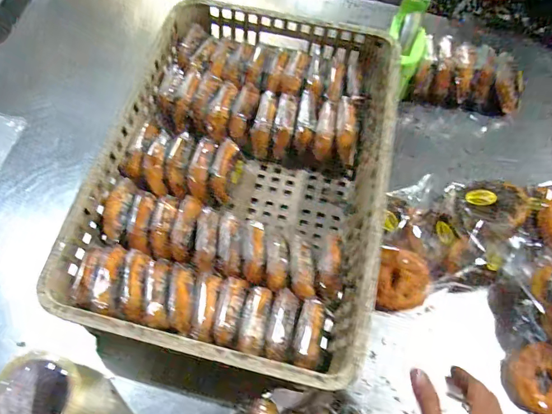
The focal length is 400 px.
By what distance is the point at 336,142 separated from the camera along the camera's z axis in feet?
2.248

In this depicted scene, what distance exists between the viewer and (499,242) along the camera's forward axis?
24.96 inches

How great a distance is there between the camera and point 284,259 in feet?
1.875

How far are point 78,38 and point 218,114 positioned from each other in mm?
605

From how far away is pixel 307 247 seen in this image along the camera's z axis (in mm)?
581

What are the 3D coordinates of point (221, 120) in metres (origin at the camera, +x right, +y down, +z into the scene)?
(-0.097, -0.150, 0.693)

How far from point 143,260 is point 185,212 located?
9.4cm

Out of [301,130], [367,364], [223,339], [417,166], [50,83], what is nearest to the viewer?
[223,339]

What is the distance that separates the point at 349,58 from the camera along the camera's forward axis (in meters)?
0.766

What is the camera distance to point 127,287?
1.742 ft

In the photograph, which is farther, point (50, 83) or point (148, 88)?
point (50, 83)

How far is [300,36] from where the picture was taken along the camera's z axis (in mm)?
758

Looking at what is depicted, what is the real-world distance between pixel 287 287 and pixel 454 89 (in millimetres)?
534

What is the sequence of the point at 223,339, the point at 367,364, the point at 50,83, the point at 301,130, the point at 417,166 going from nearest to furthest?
the point at 223,339 < the point at 367,364 < the point at 301,130 < the point at 417,166 < the point at 50,83

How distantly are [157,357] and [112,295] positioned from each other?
0.125 metres

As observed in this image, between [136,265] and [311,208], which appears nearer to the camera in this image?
[136,265]

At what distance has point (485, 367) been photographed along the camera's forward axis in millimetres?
605

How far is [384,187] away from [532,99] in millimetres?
525

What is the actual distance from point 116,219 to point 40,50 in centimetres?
68.8

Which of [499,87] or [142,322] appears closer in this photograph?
[142,322]

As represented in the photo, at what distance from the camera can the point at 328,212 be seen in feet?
2.321

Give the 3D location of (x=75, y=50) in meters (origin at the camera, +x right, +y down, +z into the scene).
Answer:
(-0.532, -0.412, 1.027)

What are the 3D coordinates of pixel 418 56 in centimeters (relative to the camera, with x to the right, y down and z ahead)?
(26.0, -27.7, 77.8)
